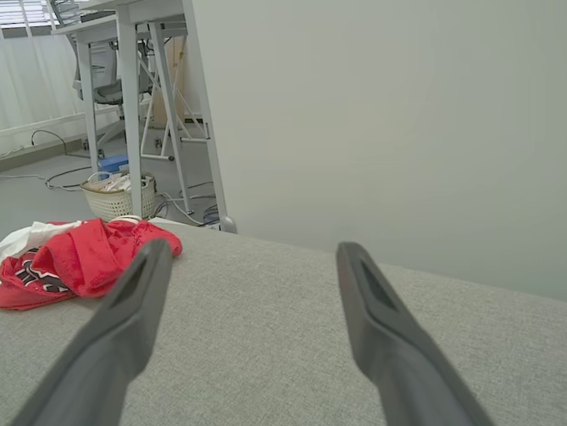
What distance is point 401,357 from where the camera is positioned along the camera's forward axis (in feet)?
0.251

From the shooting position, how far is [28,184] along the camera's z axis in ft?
7.507

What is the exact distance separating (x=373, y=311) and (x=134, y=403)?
26.4cm

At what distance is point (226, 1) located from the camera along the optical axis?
69.7 cm

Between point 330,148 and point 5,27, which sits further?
point 5,27

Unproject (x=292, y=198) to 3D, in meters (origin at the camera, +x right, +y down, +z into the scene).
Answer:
(0.016, -0.025, 0.783)

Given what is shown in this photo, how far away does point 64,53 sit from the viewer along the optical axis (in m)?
2.962

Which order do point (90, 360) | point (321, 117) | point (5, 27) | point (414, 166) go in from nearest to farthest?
point (90, 360)
point (414, 166)
point (321, 117)
point (5, 27)

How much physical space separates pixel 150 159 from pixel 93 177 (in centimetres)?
82.0

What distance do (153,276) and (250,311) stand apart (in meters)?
0.291

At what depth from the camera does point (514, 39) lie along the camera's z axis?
0.486 meters

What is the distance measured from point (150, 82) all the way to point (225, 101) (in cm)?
202.9

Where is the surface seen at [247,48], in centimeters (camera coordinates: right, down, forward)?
(-6.2, -28.2, 71.2)

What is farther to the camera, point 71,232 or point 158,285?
point 71,232

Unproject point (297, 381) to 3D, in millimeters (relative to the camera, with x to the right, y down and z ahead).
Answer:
(9, 120, 296)

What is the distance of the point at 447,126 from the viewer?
0.568 metres

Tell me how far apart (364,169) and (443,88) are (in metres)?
0.166

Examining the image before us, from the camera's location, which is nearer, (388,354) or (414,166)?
(388,354)

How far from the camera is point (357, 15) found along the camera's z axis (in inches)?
22.80

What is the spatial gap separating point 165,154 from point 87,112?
2.417ft

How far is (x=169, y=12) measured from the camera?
3.339 ft

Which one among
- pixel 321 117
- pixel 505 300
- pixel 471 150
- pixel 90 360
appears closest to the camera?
pixel 90 360

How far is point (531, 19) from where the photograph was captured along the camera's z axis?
0.470 m
